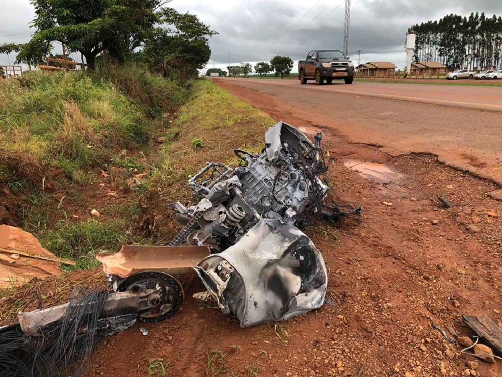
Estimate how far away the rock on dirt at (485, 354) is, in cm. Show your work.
Endpoints: (473, 348), (494, 361)
Physical size ≈ 16.1 cm
Apparent size = √((494 - 473)² + (361 - 348)²) = 25 px
Focal length ≈ 350 px
Distance = focal length × physical size / apparent size = 350 × 16.1 / 25 = 225.4 cm
